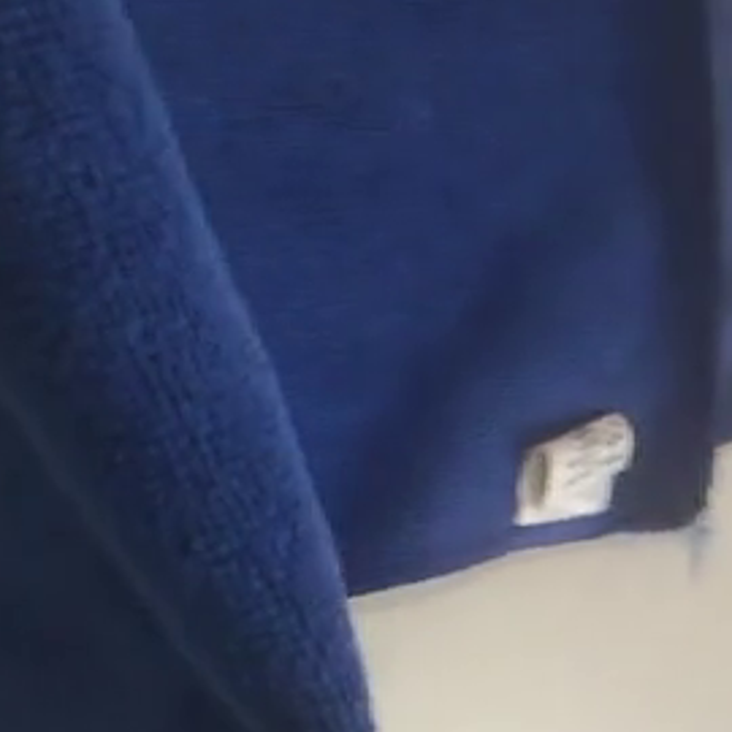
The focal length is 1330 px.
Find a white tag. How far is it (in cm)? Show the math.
Location: (570, 464)
Edge pixels: (566, 433), (582, 515)
Apparent size = √((582 - 566)² + (515 - 433)²) = 84 px
Physical size ≈ 1.8 cm
Depth = focal length · physical size / apparent size = 1330 · 1.8 / 84 = 28.5 cm
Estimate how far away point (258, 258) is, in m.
0.236
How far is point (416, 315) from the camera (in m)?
0.253
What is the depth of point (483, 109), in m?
0.258
